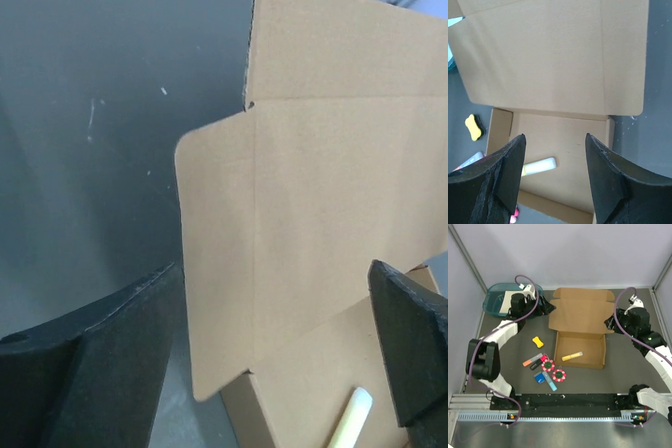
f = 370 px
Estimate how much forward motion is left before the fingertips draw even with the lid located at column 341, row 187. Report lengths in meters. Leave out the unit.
0.113

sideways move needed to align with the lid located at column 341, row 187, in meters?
0.050 right

